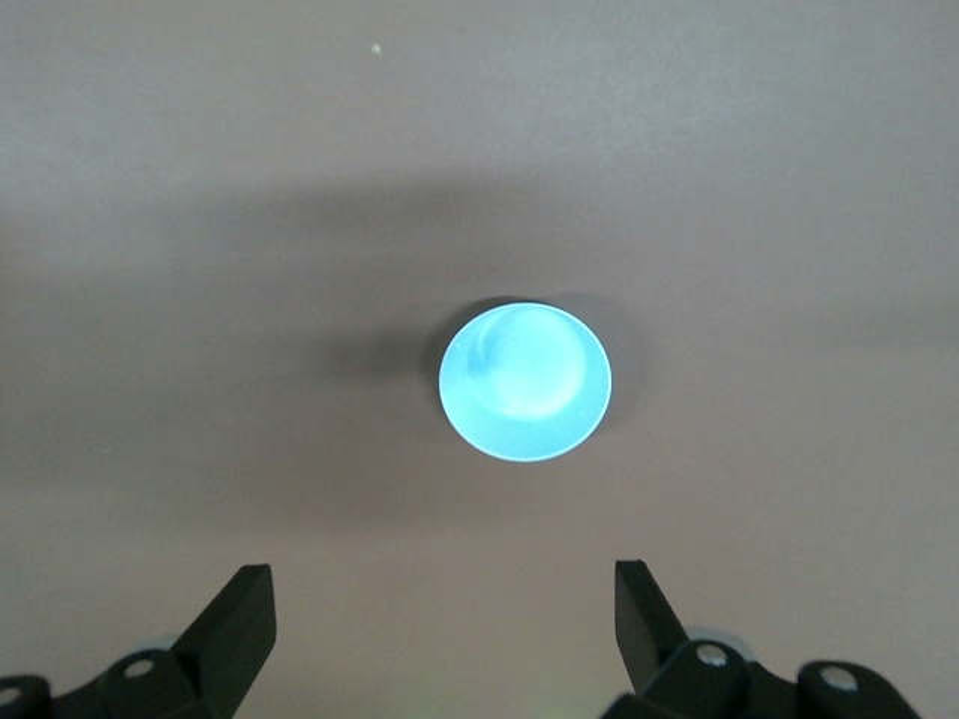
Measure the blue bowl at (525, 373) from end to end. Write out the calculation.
True size: about 12.4 cm
Endpoints: (439, 381), (610, 381)
Apparent size = 610 - 439 = 171 px
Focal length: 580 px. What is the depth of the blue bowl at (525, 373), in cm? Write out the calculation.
Depth = focal length * true size / apparent size = 580 * 12.4 / 171 = 42.1 cm
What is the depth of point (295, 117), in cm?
39.8
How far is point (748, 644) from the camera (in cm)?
53.5
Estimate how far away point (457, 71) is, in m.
0.382
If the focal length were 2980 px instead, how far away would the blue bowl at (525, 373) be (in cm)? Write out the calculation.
Depth = focal length * true size / apparent size = 2980 * 12.4 / 171 = 216.1 cm
